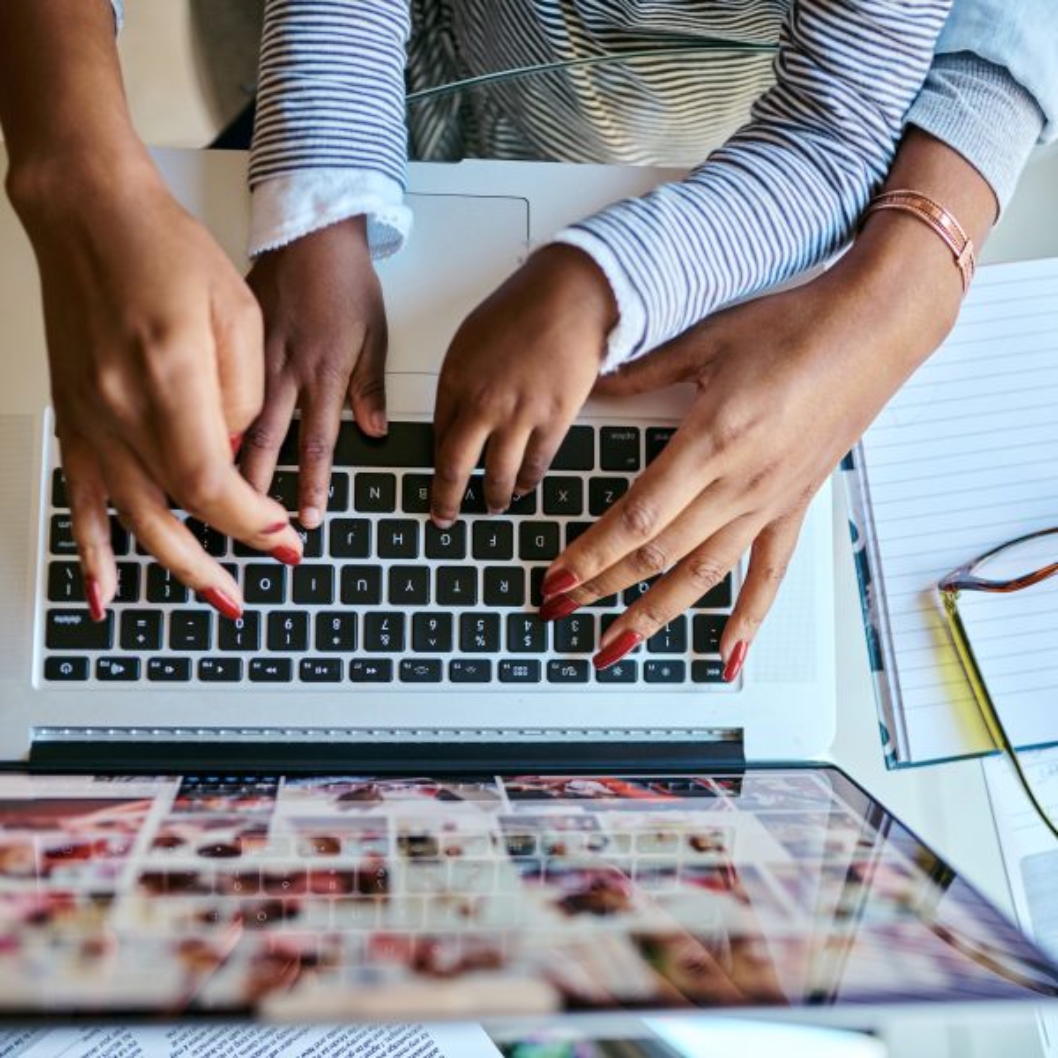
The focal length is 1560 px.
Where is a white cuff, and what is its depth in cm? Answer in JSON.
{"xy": [328, 207], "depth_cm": 59.0}
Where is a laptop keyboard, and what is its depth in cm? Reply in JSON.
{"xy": [383, 586], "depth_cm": 61.4}
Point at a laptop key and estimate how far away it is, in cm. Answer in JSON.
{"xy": [78, 632], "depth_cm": 60.9}
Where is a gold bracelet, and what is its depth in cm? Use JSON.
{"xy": [935, 223], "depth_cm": 59.3}
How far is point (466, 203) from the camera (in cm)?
64.0
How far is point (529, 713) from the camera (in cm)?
61.8
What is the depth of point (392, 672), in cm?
61.4
